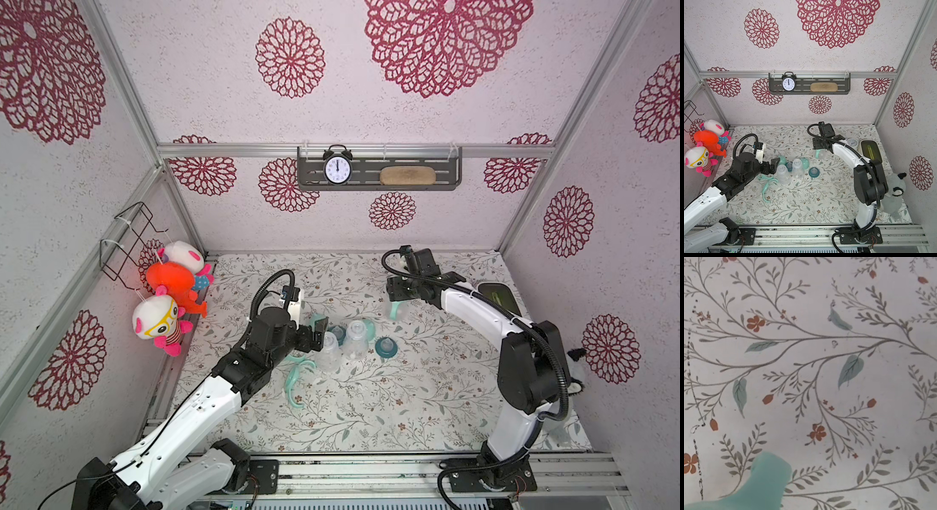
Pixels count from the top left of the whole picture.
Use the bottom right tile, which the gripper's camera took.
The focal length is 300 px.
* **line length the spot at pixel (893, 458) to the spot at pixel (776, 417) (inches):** 3.8
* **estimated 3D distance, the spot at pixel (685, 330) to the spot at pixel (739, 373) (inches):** 2.5
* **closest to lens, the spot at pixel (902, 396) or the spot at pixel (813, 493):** spot at pixel (813, 493)
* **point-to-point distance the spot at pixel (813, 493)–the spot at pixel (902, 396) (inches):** 4.3
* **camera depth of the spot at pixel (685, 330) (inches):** 10.5
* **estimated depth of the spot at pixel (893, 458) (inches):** 10.7
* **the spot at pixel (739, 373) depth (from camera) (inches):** 10.4
